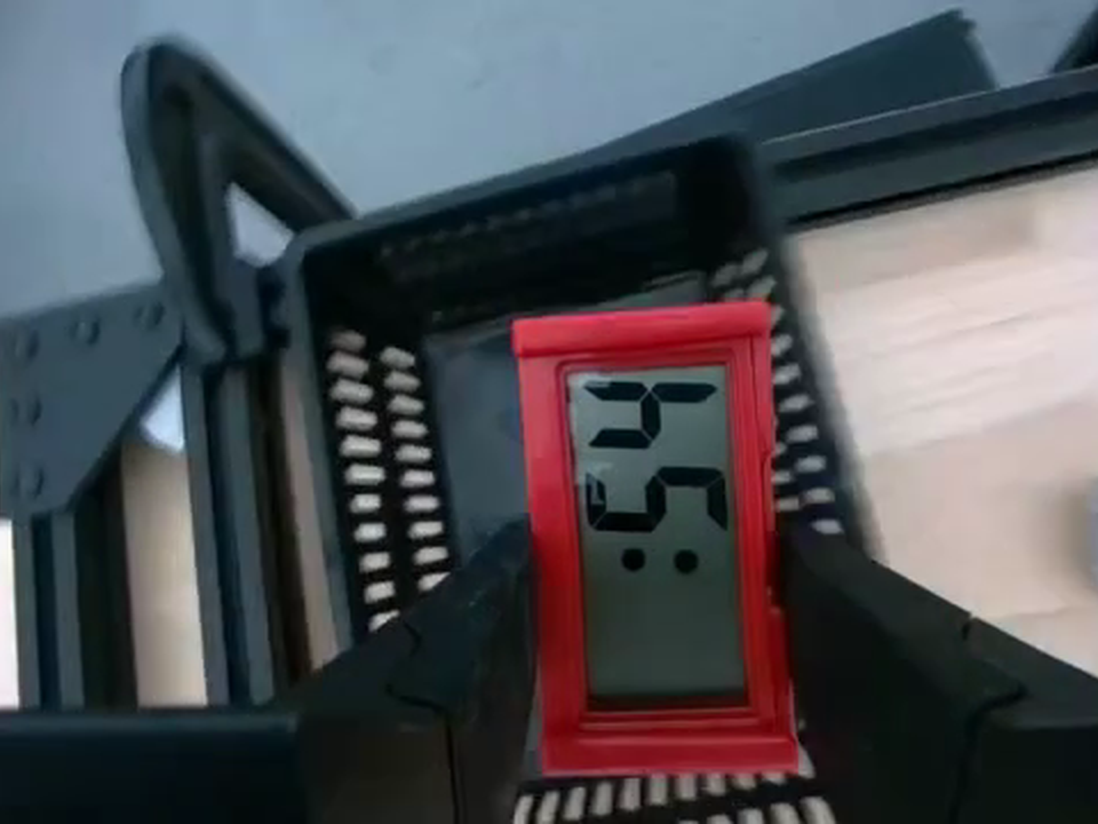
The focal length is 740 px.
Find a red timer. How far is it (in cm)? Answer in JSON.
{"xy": [648, 381], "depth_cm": 9.9}
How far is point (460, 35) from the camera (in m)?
1.186
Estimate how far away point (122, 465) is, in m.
0.222
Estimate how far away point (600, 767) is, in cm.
9.7
